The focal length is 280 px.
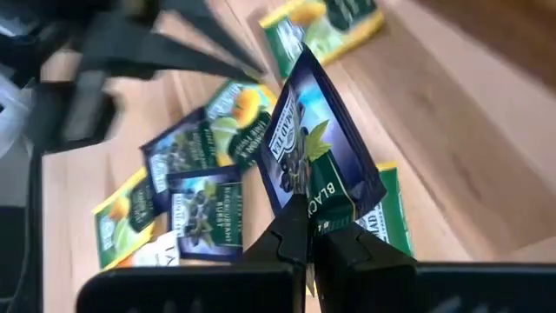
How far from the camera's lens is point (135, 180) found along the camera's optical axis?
0.836 feet

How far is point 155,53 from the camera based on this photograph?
136 millimetres

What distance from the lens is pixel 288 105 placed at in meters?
0.115

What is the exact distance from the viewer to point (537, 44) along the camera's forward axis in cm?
13.7

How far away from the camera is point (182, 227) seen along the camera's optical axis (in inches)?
8.26

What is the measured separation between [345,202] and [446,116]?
100 mm

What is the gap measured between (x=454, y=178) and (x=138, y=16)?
6.98 inches

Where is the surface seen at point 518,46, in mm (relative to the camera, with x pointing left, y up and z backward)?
(-118, 56, -141)

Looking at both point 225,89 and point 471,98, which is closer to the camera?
point 471,98

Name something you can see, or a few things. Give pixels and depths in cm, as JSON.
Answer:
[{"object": "tray", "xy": [486, 130], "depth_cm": 13.9}, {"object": "dark blue-black sachet", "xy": [313, 148], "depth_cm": 9.8}]

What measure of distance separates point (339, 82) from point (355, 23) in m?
0.041

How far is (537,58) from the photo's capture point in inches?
5.34

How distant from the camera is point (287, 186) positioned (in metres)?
0.117

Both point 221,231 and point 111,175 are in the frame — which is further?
point 111,175

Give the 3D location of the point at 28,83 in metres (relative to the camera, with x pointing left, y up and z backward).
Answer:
(0.134, 0.039, -0.147)

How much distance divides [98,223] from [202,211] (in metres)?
0.133

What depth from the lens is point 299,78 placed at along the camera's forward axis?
0.108 meters

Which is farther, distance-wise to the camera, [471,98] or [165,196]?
[165,196]
